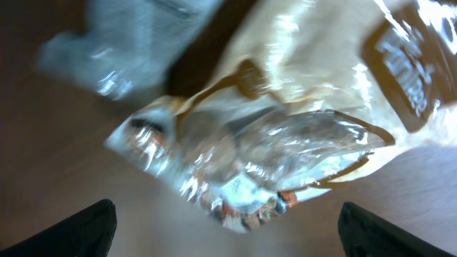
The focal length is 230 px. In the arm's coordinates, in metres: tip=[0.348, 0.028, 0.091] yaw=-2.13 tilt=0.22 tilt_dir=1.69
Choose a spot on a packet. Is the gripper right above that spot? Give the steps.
Packet: pixel (329, 96)
Spot straight below the gripper: (248, 113)
Error right in the picture ≈ 0.054 m
Error up in the picture ≈ 0.015 m
Picture right, in the arm's axes = (cos(yaw), sin(yaw)) = (cos(-2.13), sin(-2.13)) = (-0.531, -0.848)
Picture up, in the arm's axes = (-sin(yaw), cos(yaw)) = (0.848, -0.531)
Move = error right × picture right + error up × picture up = 0.054 × (-0.531, -0.848) + 0.015 × (0.848, -0.531) = (-0.016, -0.054) m
Target = tip + move = (0.348, 0.028) + (-0.016, -0.054) = (0.332, -0.026) m
Length of the move = √((-0.016)² + (-0.054)²) = 0.056 m
Lined up (within 0.02 m)? 0.056 ≥ 0.02, so no
